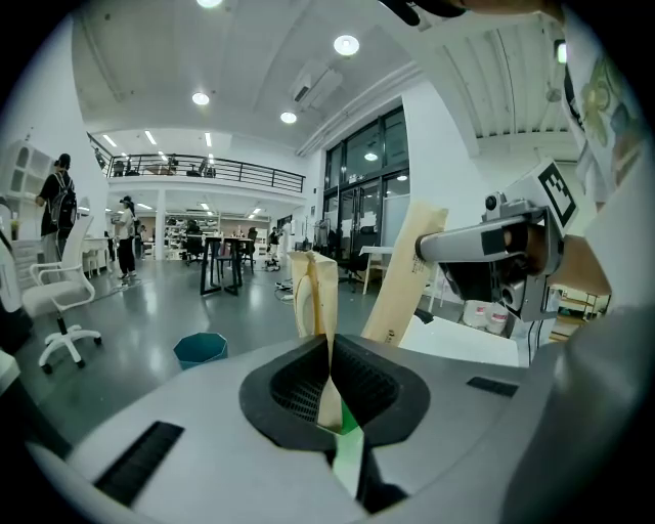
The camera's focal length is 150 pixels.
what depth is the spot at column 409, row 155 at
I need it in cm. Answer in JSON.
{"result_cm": 269.4}
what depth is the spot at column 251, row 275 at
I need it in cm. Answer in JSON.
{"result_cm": 303.0}
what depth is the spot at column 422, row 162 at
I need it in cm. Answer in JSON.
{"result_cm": 251.7}
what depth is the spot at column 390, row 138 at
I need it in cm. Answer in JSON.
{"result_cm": 344.8}
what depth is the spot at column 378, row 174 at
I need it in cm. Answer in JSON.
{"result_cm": 368.4}
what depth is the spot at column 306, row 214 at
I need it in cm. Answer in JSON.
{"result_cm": 629.2}
